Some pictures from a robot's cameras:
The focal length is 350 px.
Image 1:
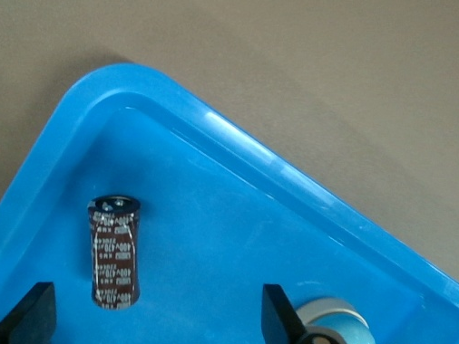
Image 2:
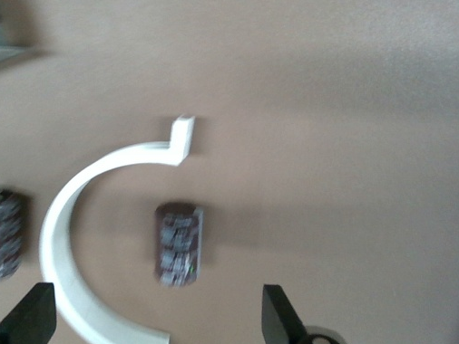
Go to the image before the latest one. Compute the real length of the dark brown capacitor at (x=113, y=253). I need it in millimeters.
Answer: Roughly 65 millimetres at its longest.
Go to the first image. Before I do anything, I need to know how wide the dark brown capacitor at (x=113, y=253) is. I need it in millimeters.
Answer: The dark brown capacitor at (x=113, y=253): about 24 millimetres.
